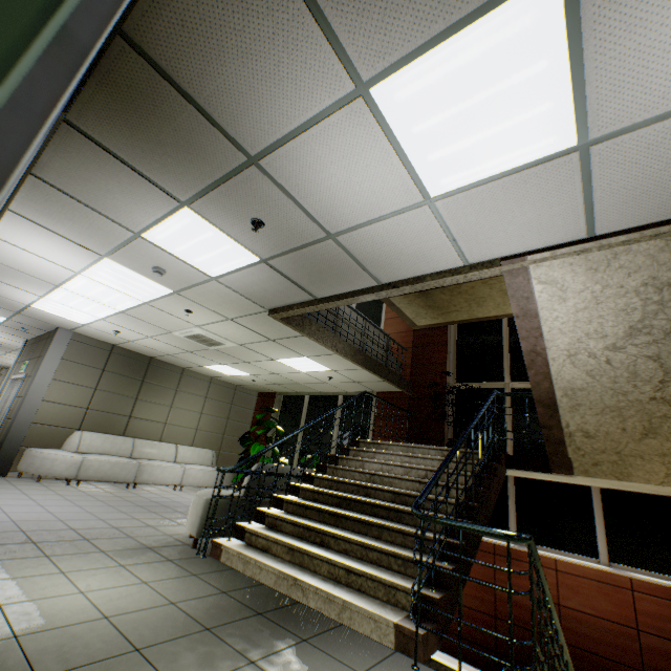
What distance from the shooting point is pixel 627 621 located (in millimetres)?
5160

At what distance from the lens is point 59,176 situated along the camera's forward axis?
3.07 m

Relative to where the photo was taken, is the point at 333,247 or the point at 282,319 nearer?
the point at 333,247

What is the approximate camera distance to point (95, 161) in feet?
9.29

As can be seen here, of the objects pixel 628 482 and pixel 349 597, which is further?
pixel 628 482

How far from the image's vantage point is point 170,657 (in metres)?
2.04

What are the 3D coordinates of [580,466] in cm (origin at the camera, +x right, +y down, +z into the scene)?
(308, 164, 422)

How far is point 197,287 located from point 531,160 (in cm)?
421

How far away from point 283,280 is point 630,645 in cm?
745

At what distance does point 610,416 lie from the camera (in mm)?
3643

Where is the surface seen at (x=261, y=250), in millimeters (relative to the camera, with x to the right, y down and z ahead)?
(-813, -940, 3691)

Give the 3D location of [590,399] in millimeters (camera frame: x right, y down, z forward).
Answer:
(2764, 698, 3633)

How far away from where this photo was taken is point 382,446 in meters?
6.07

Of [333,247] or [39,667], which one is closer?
[39,667]

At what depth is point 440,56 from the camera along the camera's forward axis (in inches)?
69.4

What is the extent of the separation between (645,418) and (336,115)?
4155mm

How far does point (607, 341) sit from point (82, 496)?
8.44m

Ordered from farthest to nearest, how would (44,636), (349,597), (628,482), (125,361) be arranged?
(125,361) > (628,482) > (349,597) > (44,636)

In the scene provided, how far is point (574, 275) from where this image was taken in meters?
3.00

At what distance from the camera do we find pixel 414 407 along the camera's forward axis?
28.0 feet

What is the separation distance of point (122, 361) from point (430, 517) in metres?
9.01

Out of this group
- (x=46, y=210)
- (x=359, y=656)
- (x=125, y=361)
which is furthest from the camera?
(x=125, y=361)

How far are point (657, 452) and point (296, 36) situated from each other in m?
5.04
